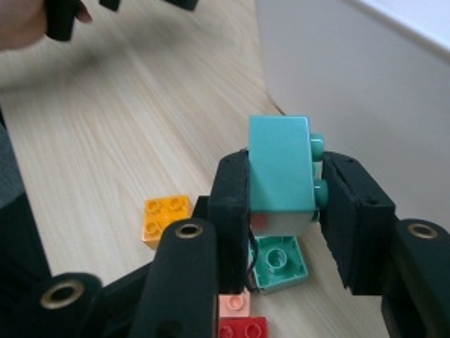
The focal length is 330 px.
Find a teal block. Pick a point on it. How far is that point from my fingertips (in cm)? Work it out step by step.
Where the fingertips would meet: pixel (282, 181), depth ≈ 11.2 cm
Teal block: pixel (281, 272), depth ≈ 21.2 cm
Ahead = object depth - fingertip depth = 21.2 - 11.2 = 10.0 cm
Right of the fingertips ≈ 0.7 cm
Down from the fingertips ≈ 6.6 cm
Distance = sqrt(ahead^2 + right^2 + down^2) = sqrt(10.0^2 + 0.7^2 + 6.6^2) = 12.0 cm
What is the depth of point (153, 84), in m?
0.33
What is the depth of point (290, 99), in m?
0.26
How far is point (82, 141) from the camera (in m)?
0.30
